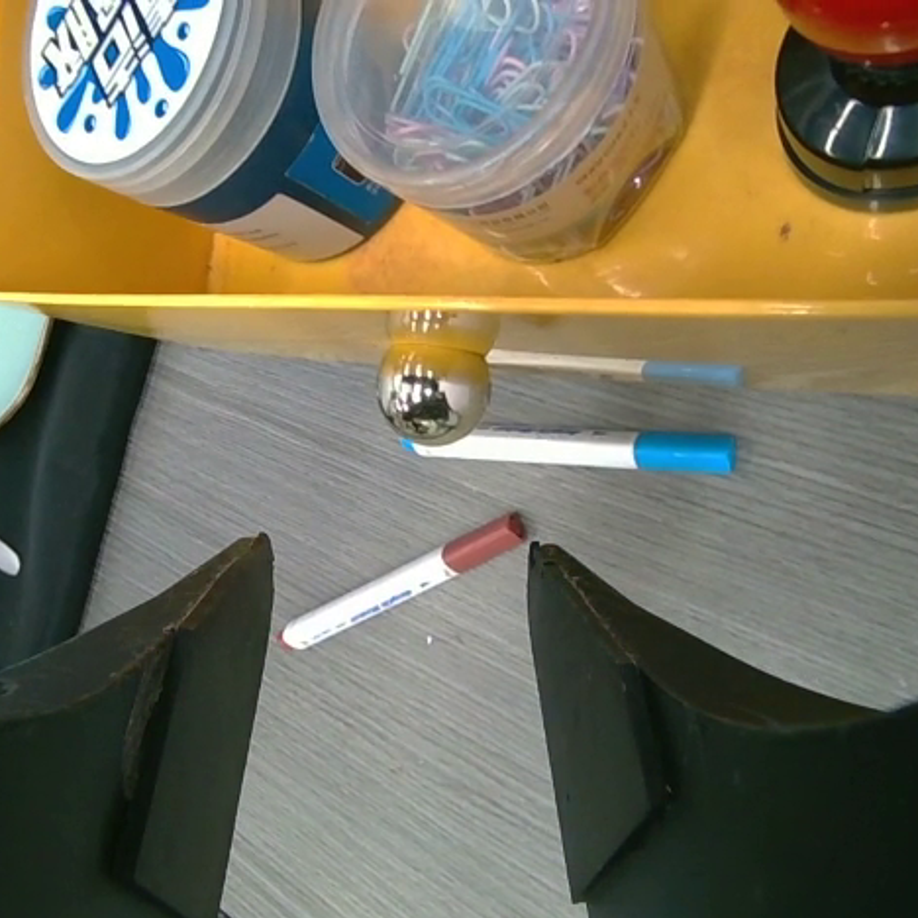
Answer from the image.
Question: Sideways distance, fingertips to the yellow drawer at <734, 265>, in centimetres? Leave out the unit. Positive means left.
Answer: -7.0

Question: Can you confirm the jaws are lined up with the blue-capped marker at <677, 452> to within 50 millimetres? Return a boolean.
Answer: false

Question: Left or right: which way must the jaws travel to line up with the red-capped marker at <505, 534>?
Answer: right

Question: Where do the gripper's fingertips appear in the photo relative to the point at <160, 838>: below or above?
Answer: above

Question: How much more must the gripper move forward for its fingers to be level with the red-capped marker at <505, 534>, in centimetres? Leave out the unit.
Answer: 8.1

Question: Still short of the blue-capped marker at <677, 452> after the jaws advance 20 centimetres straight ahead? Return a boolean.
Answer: false

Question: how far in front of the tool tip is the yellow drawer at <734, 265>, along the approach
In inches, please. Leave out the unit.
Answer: 2.1

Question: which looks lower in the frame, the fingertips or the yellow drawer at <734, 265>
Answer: the fingertips

